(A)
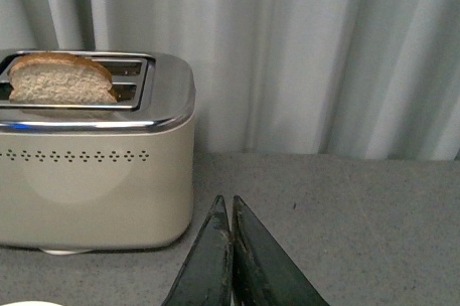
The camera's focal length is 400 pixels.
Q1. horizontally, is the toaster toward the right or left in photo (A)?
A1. Left

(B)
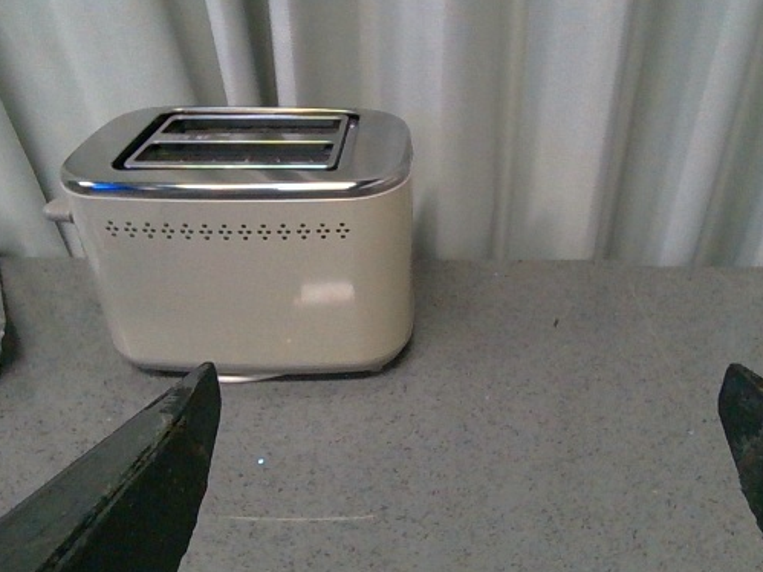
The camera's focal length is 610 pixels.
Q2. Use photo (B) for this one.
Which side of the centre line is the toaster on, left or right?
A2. Left

